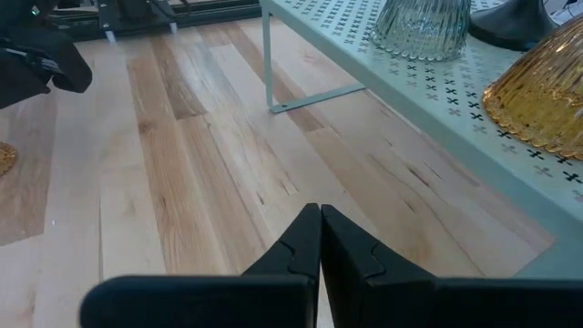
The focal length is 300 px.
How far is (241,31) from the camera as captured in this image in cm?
54.8

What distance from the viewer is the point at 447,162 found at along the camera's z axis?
0.32 meters

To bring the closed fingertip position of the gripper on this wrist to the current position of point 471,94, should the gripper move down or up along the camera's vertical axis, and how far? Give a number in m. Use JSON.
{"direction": "up", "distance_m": 0.059}

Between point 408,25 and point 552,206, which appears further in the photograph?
point 408,25

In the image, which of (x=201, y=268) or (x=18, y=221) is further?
(x=18, y=221)

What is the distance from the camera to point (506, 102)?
14.7 centimetres

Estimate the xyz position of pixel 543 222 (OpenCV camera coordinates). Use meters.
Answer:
(0.102, 0.023, 0.120)

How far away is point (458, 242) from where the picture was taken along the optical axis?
0.25 meters

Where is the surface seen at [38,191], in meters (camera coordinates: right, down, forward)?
(-0.235, 0.024, 0.274)

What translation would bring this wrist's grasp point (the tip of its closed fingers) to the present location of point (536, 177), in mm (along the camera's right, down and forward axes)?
(92, -14, 14)

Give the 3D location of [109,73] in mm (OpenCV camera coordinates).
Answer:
(-264, -134, 428)

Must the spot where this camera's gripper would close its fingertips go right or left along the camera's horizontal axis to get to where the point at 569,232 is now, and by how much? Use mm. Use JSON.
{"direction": "right", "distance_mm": 95}

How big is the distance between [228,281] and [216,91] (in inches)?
15.62

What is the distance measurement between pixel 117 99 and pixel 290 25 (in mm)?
260

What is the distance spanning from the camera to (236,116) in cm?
36.7

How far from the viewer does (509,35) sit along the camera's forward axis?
0.700ft

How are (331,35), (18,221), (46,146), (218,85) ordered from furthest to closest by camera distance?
(218,85)
(46,146)
(18,221)
(331,35)

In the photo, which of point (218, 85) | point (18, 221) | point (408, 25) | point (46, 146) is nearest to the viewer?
point (408, 25)

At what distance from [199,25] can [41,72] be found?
33.7 centimetres

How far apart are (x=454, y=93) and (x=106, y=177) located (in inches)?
11.98

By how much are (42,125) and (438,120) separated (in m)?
0.41

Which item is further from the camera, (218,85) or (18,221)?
(218,85)

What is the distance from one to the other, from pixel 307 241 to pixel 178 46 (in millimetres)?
513

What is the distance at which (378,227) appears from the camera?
10.25 inches

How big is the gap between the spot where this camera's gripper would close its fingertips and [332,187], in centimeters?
18.4

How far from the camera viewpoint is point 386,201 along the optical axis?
0.920 feet

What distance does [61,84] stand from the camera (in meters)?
0.29
